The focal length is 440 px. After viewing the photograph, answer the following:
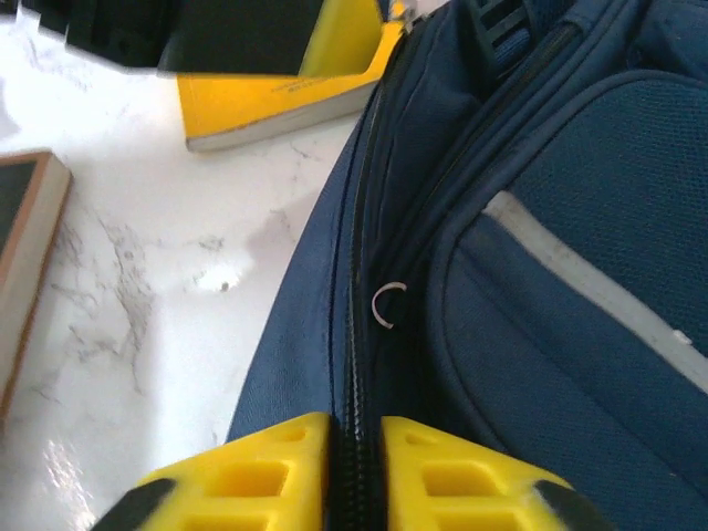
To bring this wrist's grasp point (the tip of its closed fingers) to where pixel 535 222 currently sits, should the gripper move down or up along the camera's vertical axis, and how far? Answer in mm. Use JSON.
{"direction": "up", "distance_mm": 50}

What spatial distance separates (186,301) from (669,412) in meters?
0.19

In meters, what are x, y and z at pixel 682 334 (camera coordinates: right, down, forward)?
(0.093, 0.019, 0.122)

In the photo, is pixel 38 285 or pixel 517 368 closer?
pixel 517 368

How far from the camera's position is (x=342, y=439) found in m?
0.08

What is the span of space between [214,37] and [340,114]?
5.76 inches

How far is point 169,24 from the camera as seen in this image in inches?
4.24

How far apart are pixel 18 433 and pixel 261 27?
0.661ft

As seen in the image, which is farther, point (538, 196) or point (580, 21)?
point (580, 21)

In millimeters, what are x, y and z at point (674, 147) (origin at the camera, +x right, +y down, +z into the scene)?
(106, -40, 142)

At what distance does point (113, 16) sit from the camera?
0.338 feet

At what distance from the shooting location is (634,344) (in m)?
0.12

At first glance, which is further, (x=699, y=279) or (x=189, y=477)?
(x=699, y=279)

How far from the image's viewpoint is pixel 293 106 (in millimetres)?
239

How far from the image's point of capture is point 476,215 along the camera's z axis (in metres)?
0.14

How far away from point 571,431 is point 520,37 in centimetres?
14.8

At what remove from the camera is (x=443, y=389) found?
0.397ft

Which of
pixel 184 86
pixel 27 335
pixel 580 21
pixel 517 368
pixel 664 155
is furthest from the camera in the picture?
pixel 184 86

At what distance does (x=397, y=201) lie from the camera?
0.14 meters

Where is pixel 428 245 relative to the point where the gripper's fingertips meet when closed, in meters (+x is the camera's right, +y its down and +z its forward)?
(0.023, -0.044, 0.045)

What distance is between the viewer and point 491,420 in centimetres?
11.5

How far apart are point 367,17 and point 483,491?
0.13 metres

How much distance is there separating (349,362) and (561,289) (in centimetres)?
7.3

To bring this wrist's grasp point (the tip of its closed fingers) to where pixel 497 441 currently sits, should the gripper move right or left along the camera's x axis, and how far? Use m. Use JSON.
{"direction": "right", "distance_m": 0.037}

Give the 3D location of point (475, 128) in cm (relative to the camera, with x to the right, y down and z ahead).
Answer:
(4.3, -5.0, 15.5)

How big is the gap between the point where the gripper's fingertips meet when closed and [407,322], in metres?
0.05

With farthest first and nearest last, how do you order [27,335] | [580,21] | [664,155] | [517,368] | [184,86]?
1. [184,86]
2. [27,335]
3. [580,21]
4. [664,155]
5. [517,368]
